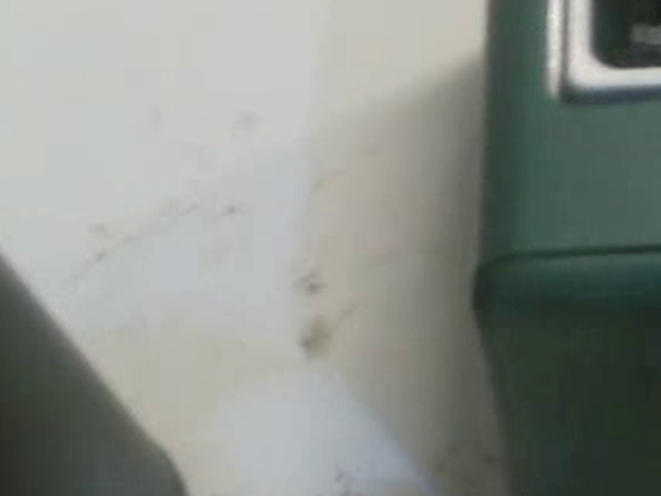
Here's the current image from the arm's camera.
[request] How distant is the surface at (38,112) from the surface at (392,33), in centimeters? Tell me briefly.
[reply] Around 13.0 centimeters, point to point.
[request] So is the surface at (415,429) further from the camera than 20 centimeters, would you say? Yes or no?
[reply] yes
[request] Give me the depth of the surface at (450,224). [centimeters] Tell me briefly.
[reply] Maybe 45.5 centimeters.
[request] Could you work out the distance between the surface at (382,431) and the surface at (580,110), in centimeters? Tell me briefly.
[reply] ~17.1 centimeters
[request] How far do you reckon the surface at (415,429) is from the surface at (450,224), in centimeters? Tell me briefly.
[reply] roughly 7.5 centimeters
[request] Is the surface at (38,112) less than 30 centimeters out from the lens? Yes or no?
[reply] no
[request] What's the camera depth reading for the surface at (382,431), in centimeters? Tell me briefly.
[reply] 41.5 centimeters, roughly.
